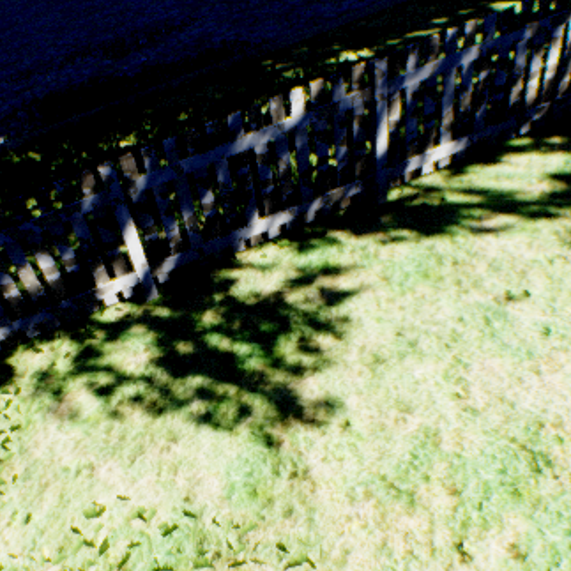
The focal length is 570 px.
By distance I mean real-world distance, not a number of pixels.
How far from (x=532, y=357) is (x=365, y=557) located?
1905mm

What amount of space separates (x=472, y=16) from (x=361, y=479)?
908 cm

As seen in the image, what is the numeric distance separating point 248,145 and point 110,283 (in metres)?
1.71

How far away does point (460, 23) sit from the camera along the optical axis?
10254mm

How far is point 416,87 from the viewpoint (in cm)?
578

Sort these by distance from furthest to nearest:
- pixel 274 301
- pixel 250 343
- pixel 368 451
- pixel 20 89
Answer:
pixel 20 89 → pixel 274 301 → pixel 250 343 → pixel 368 451

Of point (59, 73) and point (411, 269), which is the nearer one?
point (411, 269)

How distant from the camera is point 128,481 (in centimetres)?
358

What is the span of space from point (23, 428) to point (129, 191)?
2.15 m

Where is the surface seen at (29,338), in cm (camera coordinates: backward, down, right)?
(-510, 51, -245)

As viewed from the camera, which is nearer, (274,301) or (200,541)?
(200,541)

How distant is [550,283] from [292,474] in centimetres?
257

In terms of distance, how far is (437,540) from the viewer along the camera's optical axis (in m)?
3.05

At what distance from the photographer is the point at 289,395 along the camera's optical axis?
4.08 meters

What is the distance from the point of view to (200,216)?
6520mm

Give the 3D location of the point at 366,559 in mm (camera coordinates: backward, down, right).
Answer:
(-2987, 1512, 446)

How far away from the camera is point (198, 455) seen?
12.2ft

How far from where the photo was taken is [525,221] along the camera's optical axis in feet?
17.9

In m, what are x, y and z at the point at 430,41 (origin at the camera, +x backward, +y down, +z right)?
(-5.63, -2.03, 1.19)

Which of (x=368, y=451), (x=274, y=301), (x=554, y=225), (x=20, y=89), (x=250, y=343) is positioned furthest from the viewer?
(x=20, y=89)

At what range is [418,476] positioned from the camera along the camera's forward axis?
3.40 meters

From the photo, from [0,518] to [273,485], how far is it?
1.89 metres
